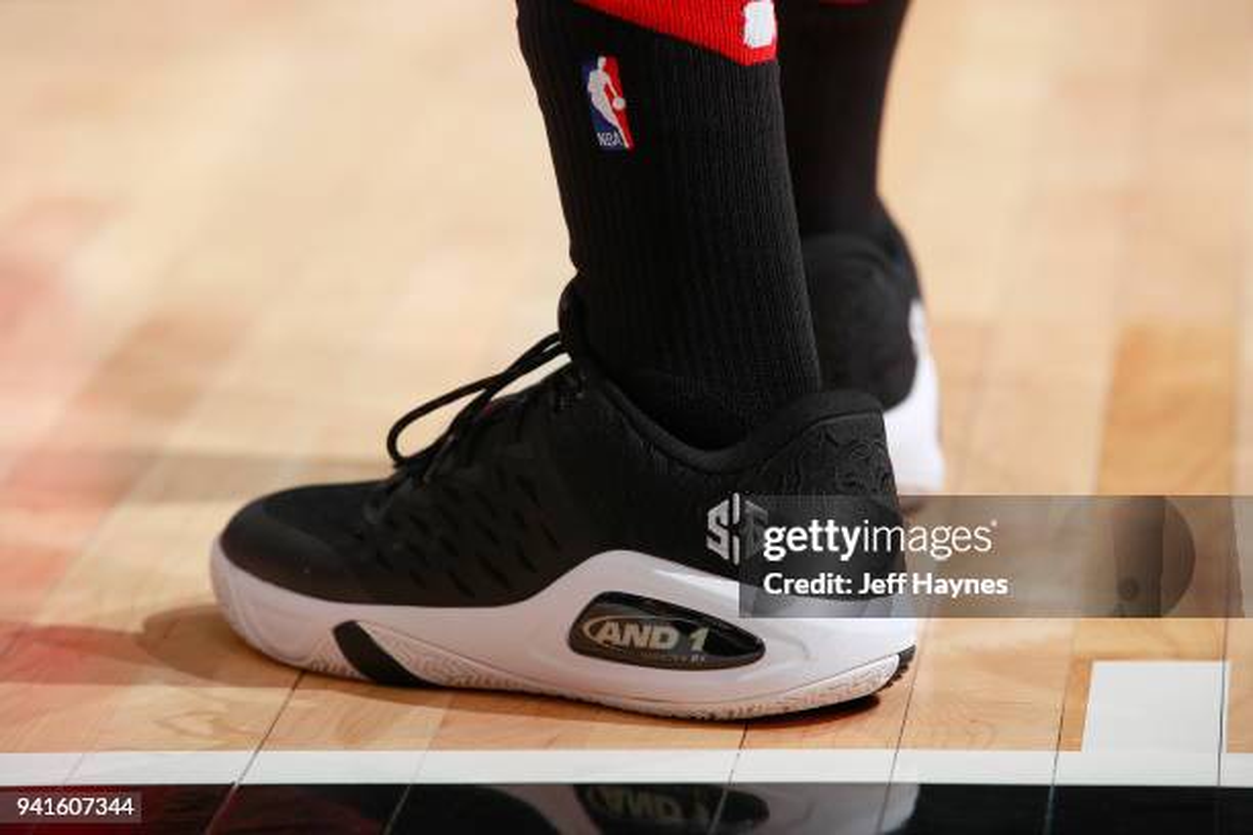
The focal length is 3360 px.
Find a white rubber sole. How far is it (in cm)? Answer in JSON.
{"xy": [549, 653], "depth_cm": 151.9}
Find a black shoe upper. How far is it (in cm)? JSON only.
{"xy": [547, 490], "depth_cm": 150.5}
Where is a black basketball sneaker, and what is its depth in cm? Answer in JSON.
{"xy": [564, 555], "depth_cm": 150.6}
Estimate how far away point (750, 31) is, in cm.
143.5
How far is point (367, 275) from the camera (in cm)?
207.4
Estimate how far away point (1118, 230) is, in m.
2.093
